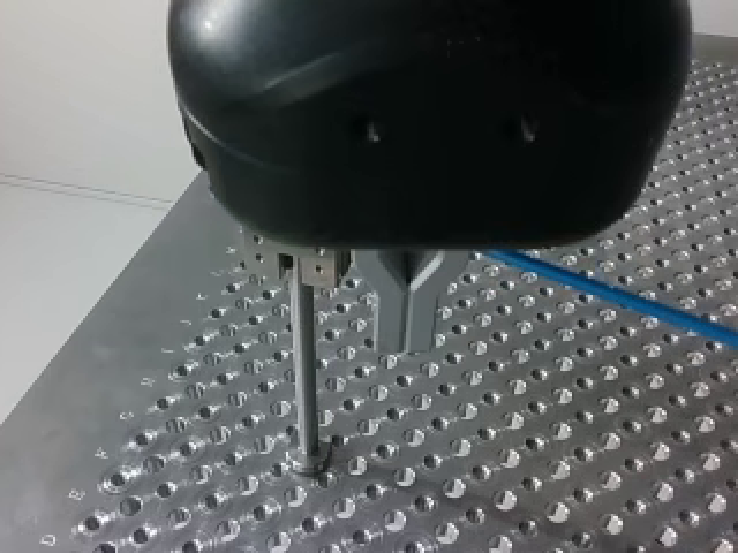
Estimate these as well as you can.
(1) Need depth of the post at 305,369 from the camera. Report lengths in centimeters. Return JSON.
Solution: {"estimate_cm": 25.2}
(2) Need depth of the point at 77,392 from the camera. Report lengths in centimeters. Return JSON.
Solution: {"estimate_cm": 31.1}
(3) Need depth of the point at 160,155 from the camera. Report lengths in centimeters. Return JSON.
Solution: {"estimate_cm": 147.7}
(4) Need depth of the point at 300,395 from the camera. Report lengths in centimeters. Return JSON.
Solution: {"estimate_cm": 26.2}
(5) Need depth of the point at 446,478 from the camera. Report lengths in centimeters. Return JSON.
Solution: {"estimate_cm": 28.4}
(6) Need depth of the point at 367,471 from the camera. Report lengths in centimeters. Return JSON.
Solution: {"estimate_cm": 28.5}
